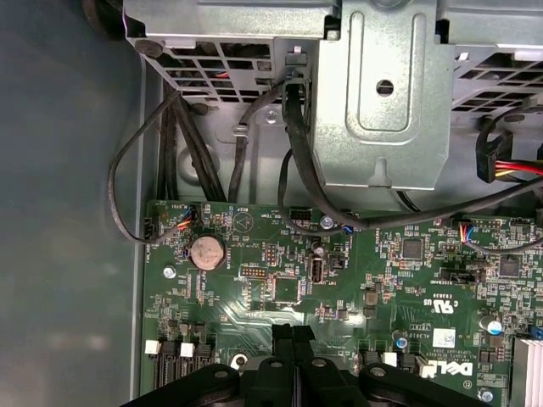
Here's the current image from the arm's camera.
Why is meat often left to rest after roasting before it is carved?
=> Resting helps the meat keep its juices when it is cut.
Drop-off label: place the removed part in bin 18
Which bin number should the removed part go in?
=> Bin 18
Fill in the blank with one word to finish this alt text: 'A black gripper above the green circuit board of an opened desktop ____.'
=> Computer
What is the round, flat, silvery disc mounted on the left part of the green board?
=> A coin cell battery
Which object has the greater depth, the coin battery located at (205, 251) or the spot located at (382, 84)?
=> The coin battery.
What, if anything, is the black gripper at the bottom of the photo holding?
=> Nothing
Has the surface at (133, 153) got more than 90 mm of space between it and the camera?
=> Yes.
